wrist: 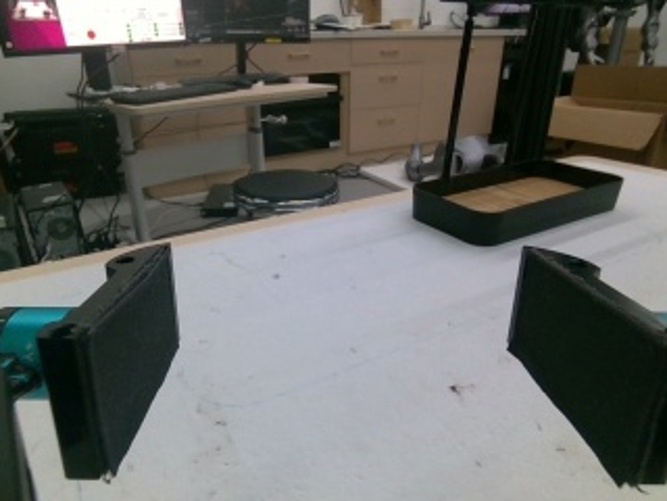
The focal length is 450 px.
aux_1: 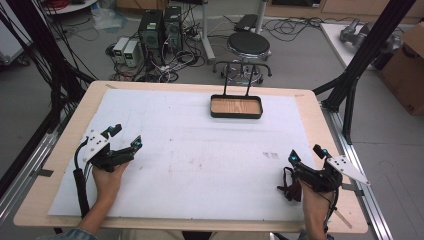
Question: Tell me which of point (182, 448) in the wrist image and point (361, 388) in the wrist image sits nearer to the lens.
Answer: point (182, 448) in the wrist image

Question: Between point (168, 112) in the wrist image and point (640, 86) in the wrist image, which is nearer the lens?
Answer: point (168, 112) in the wrist image

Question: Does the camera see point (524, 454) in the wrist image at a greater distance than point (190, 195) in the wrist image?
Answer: no

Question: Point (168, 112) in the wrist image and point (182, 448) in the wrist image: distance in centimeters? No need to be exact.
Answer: 135

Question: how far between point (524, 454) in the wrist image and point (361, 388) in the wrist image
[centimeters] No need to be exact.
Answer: 8

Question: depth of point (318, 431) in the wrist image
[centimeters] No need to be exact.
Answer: 21

